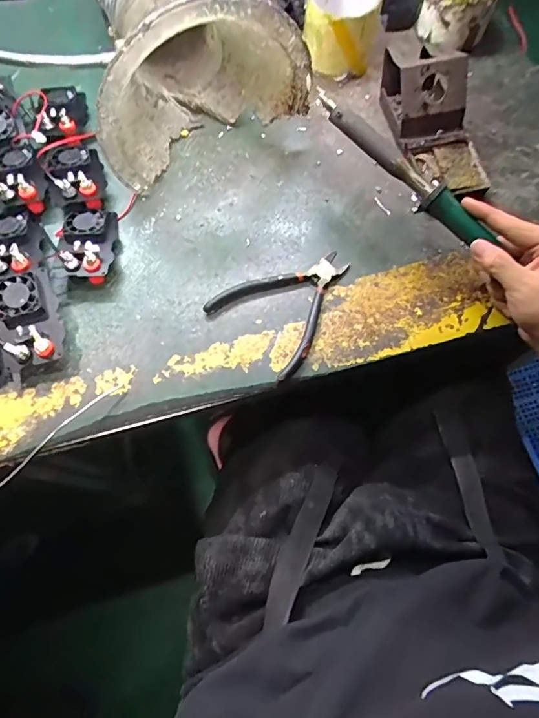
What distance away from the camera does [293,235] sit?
48.5cm

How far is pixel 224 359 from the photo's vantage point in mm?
439

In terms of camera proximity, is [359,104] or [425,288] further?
[359,104]

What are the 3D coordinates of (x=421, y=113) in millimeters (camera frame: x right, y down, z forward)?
(163, -264, 492)

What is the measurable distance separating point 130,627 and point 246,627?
79.0cm

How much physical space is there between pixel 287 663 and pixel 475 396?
1.086 feet

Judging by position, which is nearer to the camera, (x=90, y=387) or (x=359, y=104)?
(x=90, y=387)

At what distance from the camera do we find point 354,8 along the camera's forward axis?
0.549 m

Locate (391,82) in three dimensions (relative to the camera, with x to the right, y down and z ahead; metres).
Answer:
(0.135, -0.306, 0.506)

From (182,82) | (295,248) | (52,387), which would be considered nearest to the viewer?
(52,387)

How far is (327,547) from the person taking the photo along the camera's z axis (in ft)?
1.409

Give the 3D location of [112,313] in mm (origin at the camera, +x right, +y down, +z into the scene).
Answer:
(-156, -45, 456)

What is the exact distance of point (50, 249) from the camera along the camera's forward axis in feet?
1.498

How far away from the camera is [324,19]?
496 mm

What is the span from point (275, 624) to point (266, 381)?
0.205 meters

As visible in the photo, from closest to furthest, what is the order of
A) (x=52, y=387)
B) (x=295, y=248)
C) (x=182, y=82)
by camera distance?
1. (x=52, y=387)
2. (x=295, y=248)
3. (x=182, y=82)

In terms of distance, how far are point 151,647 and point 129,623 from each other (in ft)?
0.245

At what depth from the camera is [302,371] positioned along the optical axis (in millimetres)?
433

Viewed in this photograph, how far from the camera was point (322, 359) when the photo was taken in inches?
17.27

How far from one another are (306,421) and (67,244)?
0.309 metres

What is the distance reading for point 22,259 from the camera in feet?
1.447

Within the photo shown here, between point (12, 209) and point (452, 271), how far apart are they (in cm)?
46.5

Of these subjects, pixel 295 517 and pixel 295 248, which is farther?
pixel 295 248
